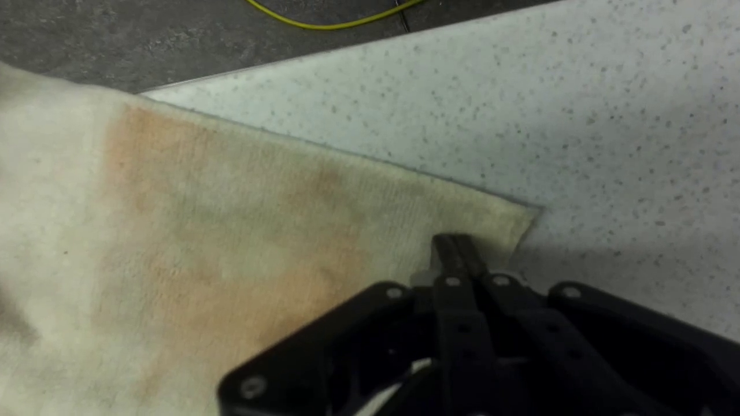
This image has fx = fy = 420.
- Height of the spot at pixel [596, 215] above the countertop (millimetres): 0
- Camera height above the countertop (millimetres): 161
